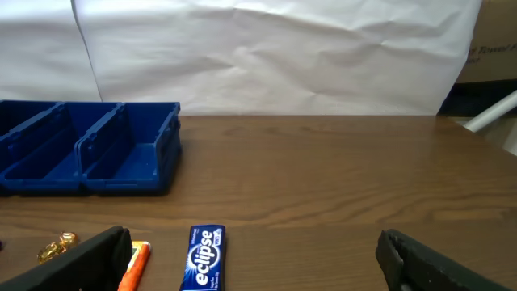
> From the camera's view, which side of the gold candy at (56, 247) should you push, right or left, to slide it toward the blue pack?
left
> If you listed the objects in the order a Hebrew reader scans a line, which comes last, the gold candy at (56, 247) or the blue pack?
the gold candy
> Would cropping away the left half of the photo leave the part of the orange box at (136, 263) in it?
no
